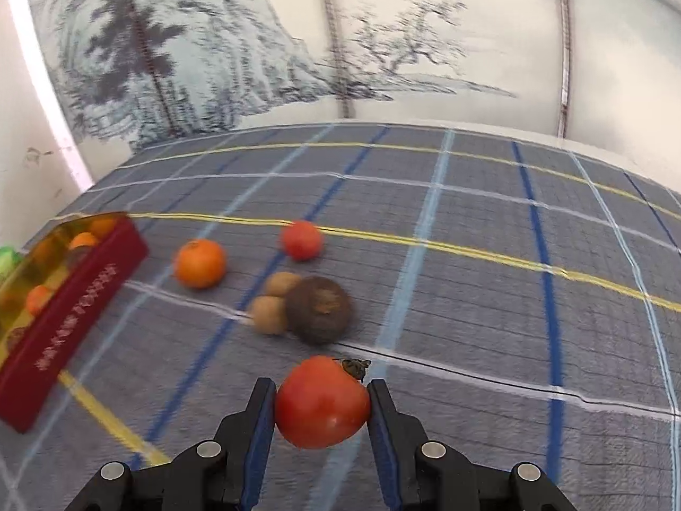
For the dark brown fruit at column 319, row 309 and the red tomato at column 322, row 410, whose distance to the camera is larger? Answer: the dark brown fruit
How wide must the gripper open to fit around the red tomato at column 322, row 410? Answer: 3.1 cm
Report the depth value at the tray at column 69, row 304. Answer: 21.7 cm
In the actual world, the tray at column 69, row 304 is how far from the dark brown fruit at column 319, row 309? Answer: 21.3 cm
